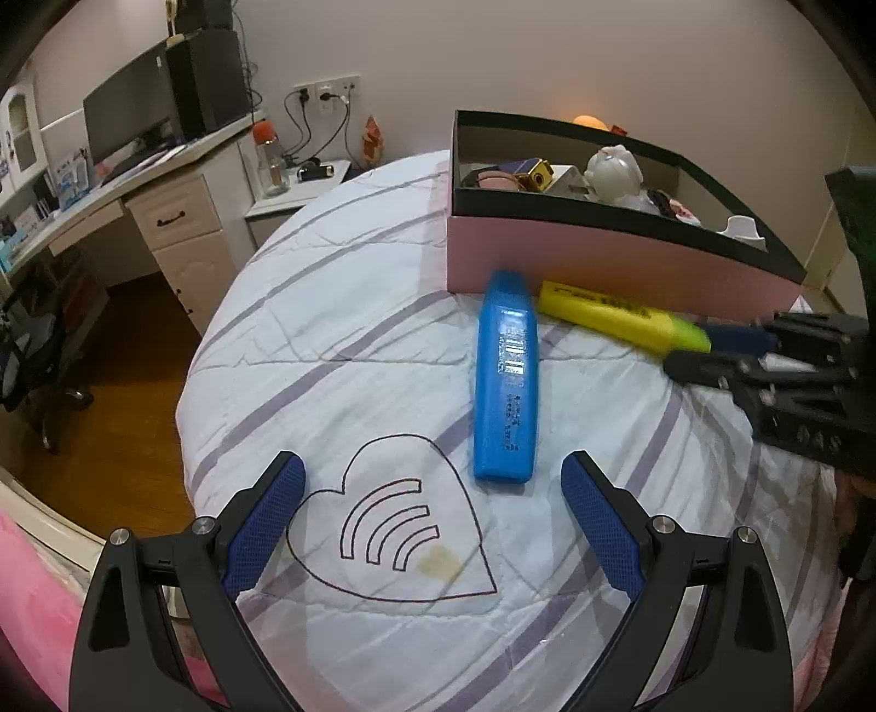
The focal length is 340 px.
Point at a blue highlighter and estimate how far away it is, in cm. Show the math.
Position in the image: (506, 382)
Edge pixels: (476, 375), (537, 377)
Apparent span = sqrt((537 - 476)^2 + (377 - 375)^2) = 61 px
Physical span: about 2.4 cm
Depth = focal length * physical span / apparent span = 340 * 2.4 / 61 = 13.4 cm
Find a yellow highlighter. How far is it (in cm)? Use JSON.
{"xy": [655, 329], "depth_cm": 14.0}
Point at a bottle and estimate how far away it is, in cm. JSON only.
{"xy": [272, 166], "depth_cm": 84.7}
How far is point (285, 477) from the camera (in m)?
0.095
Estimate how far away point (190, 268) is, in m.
0.812
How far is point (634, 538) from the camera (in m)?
0.062
